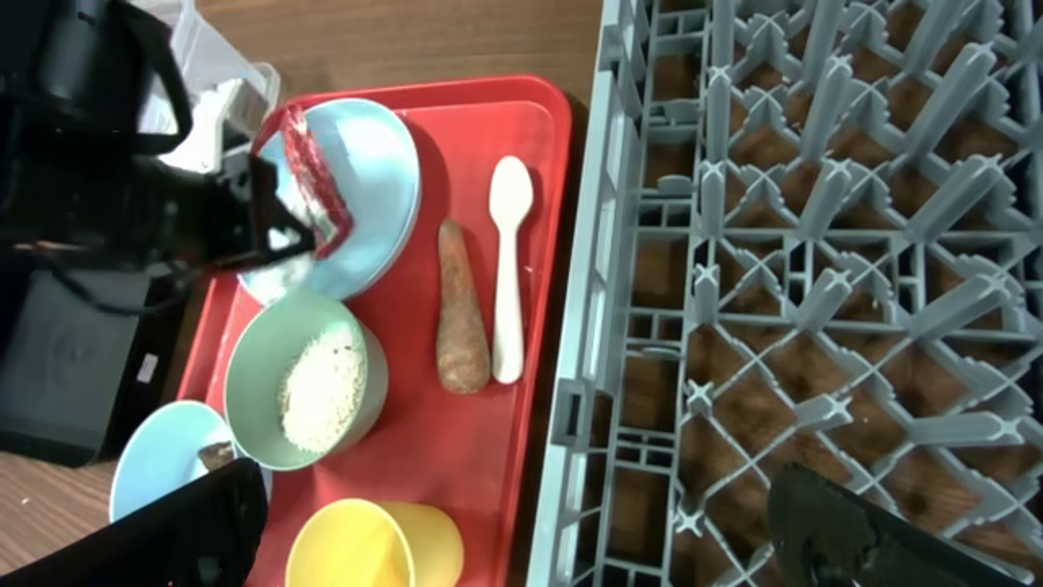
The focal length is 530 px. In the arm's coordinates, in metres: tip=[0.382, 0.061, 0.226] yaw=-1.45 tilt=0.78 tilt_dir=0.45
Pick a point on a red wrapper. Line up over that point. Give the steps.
Red wrapper: at (328, 206)
Going straight down, the gripper lands at: (638, 465)
Offset right in the picture ≈ -0.217 m
Offset up in the picture ≈ 0.186 m
Picture right, in the arm's axes = (cos(yaw), sin(yaw)) = (cos(-1.45), sin(-1.45)) = (0.121, -0.993)
Picture up, in the arm's axes = (-sin(yaw), cos(yaw)) = (0.993, 0.121)
Move = offset right · picture right + offset up · picture up = -0.217 · (0.121, -0.993) + 0.186 · (0.993, 0.121) = (0.158, 0.238) m
Target = tip + move = (0.382, 0.061) + (0.158, 0.238) = (0.540, 0.299) m
Length of the move = √(0.158² + 0.238²) = 0.286 m
Lined up to begin with (within 0.02 m)? 0.286 ≥ 0.02, so no
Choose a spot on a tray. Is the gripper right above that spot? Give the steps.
Tray: at (440, 455)
Going straight down, the gripper lands at: (638, 465)
Offset right in the picture ≈ -0.131 m
Offset up in the picture ≈ 0.005 m
Picture right, in the arm's axes = (cos(yaw), sin(yaw)) = (cos(-1.45), sin(-1.45)) = (0.121, -0.993)
Picture up, in the arm's axes = (-sin(yaw), cos(yaw)) = (0.993, 0.121)
Move = offset right · picture right + offset up · picture up = -0.131 · (0.121, -0.993) + 0.005 · (0.993, 0.121) = (-0.011, 0.131) m
Target = tip + move = (0.382, 0.061) + (-0.011, 0.131) = (0.371, 0.192) m
Length of the move = √((-0.011)² + 0.131²) = 0.131 m
Lined up (within 0.02 m)? 0.131 ≥ 0.02, so no
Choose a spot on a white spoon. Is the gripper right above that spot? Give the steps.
White spoon: at (512, 185)
Going straight down, the gripper lands at: (638, 465)
Offset right in the picture ≈ -0.077 m
Offset up in the picture ≈ 0.191 m
Picture right, in the arm's axes = (cos(yaw), sin(yaw)) = (cos(-1.45), sin(-1.45)) = (0.121, -0.993)
Picture up, in the arm's axes = (-sin(yaw), cos(yaw)) = (0.993, 0.121)
Move = offset right · picture right + offset up · picture up = -0.077 · (0.121, -0.993) + 0.191 · (0.993, 0.121) = (0.180, 0.100) m
Target = tip + move = (0.382, 0.061) + (0.180, 0.100) = (0.562, 0.161) m
Length of the move = √(0.180² + 0.100²) = 0.206 m
Lined up (within 0.02 m)? 0.206 ≥ 0.02, so no
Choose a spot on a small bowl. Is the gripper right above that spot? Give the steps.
Small bowl: at (305, 315)
Going straight down, the gripper lands at: (638, 465)
Offset right in the picture ≈ -0.232 m
Offset up in the picture ≈ 0.103 m
Picture right, in the arm's axes = (cos(yaw), sin(yaw)) = (cos(-1.45), sin(-1.45)) = (0.121, -0.993)
Picture up, in the arm's axes = (-sin(yaw), cos(yaw)) = (0.993, 0.121)
Move = offset right · picture right + offset up · picture up = -0.232 · (0.121, -0.993) + 0.103 · (0.993, 0.121) = (0.074, 0.243) m
Target = tip + move = (0.382, 0.061) + (0.074, 0.243) = (0.456, 0.304) m
Length of the move = √(0.074² + 0.243²) = 0.254 m
Lined up (within 0.02 m)? 0.254 ≥ 0.02, so no
